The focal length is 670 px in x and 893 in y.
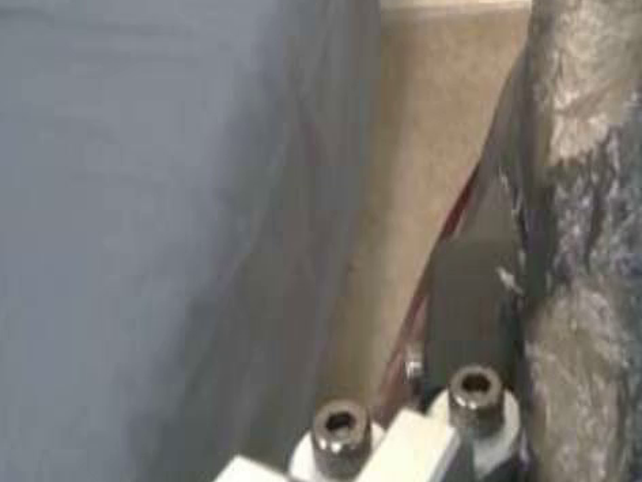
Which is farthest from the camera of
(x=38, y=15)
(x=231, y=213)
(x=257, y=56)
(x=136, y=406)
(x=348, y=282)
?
(x=348, y=282)

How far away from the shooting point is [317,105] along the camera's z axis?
563mm

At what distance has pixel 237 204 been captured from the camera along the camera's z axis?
1.419 feet

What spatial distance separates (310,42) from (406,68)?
0.409m

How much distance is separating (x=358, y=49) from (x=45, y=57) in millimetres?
291

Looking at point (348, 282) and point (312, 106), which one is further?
point (348, 282)

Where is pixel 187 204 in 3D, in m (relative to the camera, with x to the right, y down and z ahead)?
(-0.077, -0.016, 0.418)

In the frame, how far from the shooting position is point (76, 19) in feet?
1.863

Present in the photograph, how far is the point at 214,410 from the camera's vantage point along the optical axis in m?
0.386

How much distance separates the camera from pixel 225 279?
1.340 feet

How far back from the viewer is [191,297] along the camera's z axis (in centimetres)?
38.8

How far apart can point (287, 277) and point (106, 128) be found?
0.140 m

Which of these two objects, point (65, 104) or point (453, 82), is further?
point (453, 82)

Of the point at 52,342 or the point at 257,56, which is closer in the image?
the point at 52,342

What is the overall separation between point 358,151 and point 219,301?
31.1cm

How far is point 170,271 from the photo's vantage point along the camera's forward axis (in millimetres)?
393

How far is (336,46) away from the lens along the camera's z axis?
623 millimetres

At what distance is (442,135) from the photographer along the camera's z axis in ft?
2.778

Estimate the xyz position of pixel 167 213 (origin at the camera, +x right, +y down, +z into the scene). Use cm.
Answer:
(-8.7, -1.3, 41.4)

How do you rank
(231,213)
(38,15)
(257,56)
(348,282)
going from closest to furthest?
(231,213)
(257,56)
(38,15)
(348,282)

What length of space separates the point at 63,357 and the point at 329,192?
26.9 cm

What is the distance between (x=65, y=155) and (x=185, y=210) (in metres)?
0.100

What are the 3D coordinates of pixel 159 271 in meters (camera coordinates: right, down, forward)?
(-0.086, 0.013, 0.392)
